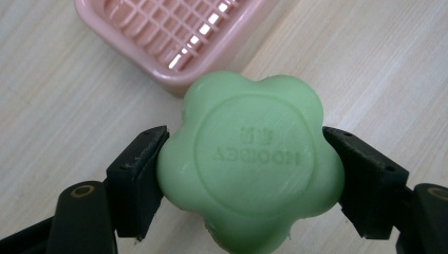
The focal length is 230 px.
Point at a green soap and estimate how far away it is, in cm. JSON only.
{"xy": [250, 171], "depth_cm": 6.7}
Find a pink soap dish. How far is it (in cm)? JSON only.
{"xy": [170, 47], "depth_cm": 14.1}
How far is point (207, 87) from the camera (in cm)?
7.3
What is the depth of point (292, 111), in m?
0.068
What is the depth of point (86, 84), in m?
0.151
